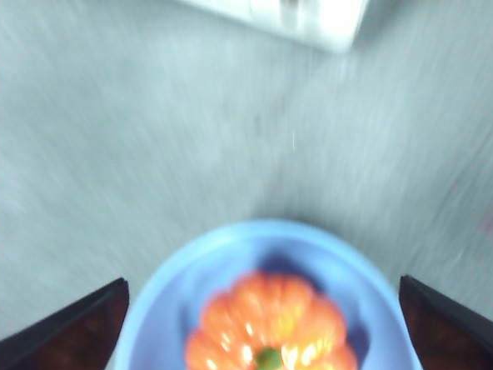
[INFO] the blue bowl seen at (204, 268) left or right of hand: left
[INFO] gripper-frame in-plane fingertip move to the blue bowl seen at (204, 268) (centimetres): left: 3.2 and down: 3.3
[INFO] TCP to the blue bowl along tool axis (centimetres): 6.6
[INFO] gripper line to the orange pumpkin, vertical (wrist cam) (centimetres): down: 4.6
